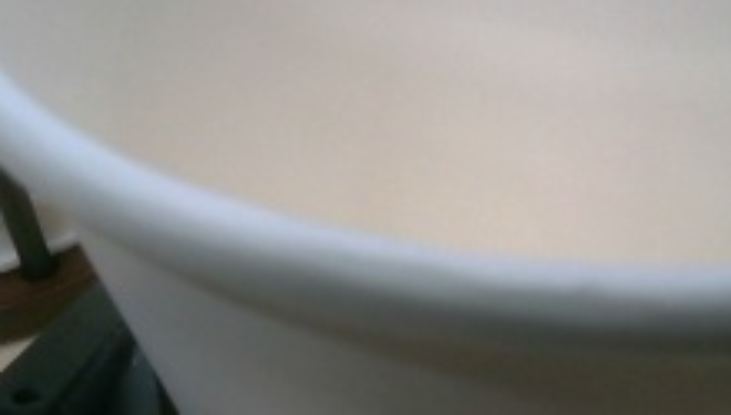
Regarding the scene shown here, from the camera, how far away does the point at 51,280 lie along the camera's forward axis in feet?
0.535

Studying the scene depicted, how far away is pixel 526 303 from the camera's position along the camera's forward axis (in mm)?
31

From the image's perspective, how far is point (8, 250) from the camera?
16.0cm

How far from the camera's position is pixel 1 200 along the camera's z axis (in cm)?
15.0

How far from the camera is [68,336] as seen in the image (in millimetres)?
76

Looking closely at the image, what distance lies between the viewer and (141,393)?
7.4 cm

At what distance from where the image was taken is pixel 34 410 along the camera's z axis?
6.4 cm

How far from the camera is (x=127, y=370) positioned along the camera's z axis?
76 millimetres

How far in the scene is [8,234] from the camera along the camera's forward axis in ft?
0.510
